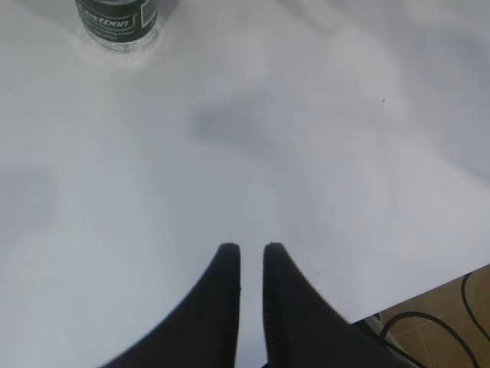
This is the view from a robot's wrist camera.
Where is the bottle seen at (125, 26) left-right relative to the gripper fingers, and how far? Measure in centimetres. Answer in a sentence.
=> The sideways correction needed to align the end effector with the bottle seen at (125, 26) is 8.9 cm to the left.
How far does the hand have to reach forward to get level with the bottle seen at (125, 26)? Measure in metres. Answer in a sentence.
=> Along the gripper's pointing direction, the bottle seen at (125, 26) lies ahead of the fingertips by 0.188 m.
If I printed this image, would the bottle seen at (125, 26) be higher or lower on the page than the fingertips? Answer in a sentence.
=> In the image, the bottle seen at (125, 26) appears higher than the fingertips.
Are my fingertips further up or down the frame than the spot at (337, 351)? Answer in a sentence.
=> In the frame, the fingertips appear further up.
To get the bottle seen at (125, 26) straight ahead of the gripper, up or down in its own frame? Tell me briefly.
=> Move up.
